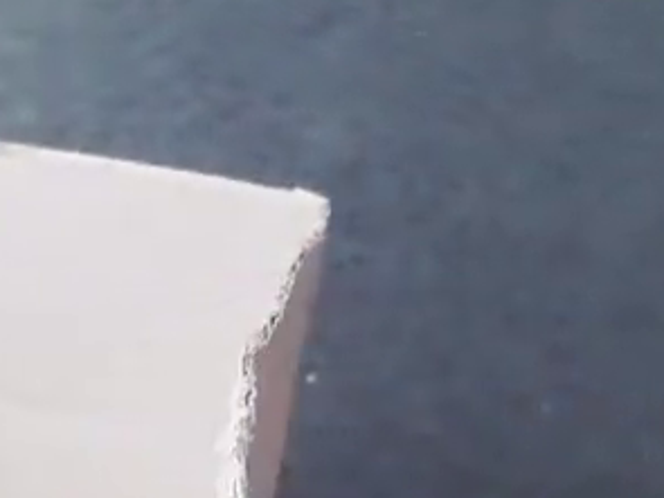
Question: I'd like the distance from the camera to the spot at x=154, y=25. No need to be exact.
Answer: Estimated at 37 cm.

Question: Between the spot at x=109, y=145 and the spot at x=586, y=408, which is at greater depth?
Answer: the spot at x=109, y=145

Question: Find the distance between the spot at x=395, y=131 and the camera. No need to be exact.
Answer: Depth: 35 cm.

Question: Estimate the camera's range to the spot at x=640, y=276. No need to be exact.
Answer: The camera is 32 cm from the spot at x=640, y=276.

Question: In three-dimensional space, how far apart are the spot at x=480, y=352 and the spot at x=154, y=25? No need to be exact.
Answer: 14 cm or so.

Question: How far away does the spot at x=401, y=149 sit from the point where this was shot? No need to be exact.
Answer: The spot at x=401, y=149 sits about 34 cm away.

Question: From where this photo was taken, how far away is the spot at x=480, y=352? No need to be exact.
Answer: The spot at x=480, y=352 sits about 31 cm away.

